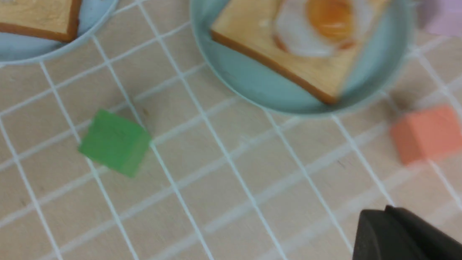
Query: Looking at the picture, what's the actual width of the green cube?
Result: Roughly 0.046 m.
